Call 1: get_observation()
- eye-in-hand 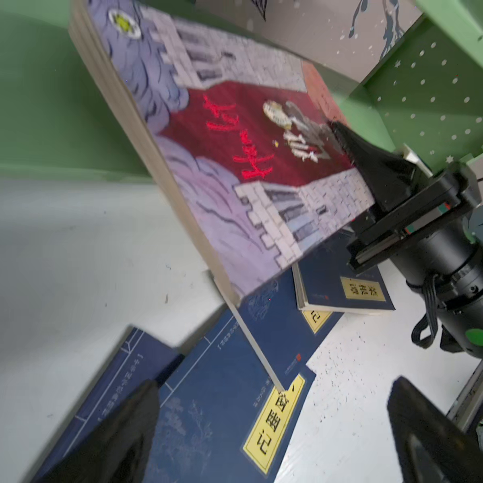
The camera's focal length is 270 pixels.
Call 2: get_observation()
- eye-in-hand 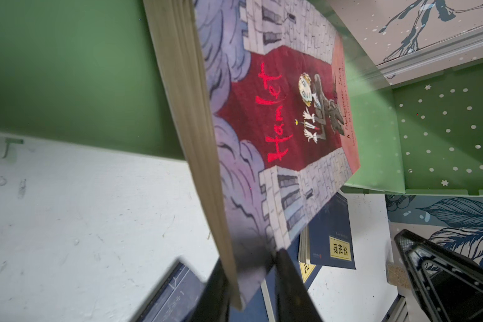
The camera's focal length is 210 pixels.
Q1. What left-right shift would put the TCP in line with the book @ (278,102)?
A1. Right by 15 millimetres

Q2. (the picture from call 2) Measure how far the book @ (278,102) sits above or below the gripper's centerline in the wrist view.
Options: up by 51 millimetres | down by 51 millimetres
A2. up by 51 millimetres

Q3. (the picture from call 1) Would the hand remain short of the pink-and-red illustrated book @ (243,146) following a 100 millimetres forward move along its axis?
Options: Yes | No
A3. No

